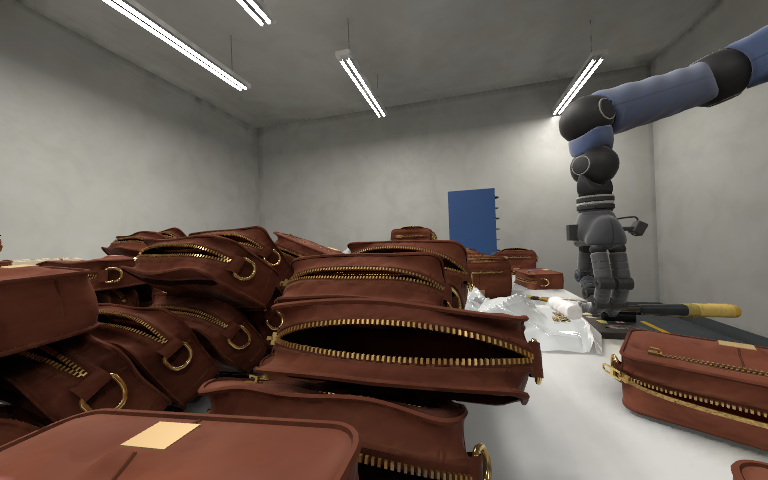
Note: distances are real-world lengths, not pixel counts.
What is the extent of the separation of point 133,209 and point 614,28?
508.7cm

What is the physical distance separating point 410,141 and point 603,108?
3.832 m

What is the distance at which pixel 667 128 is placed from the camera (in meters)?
3.179

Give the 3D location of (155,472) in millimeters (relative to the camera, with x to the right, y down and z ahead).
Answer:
(-87, 89, 111)

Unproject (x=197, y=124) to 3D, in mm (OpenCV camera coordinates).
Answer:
(-2406, -1490, 3750)

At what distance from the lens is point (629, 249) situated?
3489 mm

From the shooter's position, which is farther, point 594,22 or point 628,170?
point 628,170

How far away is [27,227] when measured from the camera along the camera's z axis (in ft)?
7.382

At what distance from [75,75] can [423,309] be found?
3.936m

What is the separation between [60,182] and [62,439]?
3495 millimetres

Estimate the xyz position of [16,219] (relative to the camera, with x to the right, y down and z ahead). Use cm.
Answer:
(-277.7, -15.5, 219.6)

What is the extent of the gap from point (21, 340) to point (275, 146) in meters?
5.049

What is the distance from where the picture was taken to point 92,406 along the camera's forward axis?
24.5cm

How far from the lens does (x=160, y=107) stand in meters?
3.292

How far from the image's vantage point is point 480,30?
275.1 centimetres

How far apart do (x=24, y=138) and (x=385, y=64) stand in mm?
3186

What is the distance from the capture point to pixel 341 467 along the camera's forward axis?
0.104 meters

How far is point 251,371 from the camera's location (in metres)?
0.459

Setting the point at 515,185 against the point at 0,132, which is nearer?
the point at 0,132

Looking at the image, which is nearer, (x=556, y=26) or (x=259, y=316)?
(x=259, y=316)

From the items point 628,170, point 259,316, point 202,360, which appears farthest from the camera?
point 628,170

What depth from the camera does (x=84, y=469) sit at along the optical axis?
0.399ft

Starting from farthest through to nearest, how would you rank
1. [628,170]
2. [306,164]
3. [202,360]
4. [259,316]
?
[306,164]
[628,170]
[259,316]
[202,360]
